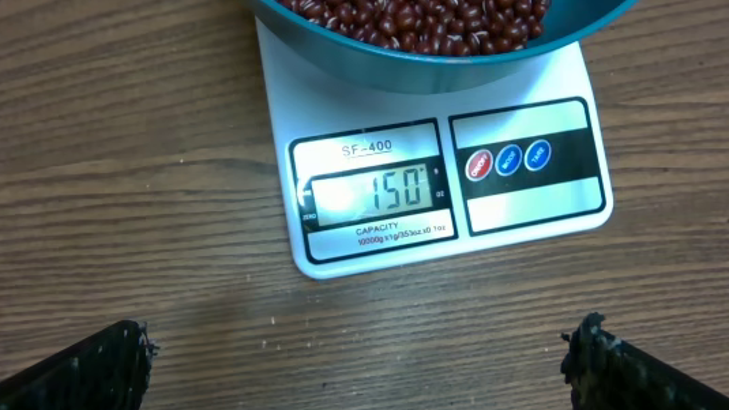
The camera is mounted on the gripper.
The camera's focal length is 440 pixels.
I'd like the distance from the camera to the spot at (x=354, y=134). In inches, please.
7.8in
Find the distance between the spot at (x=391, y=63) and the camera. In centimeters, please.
12.2cm
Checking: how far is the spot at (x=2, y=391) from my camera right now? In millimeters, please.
64mm
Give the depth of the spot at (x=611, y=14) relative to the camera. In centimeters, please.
12.2cm
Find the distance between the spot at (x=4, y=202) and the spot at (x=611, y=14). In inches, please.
10.0in
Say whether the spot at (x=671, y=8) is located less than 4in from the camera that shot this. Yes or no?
no
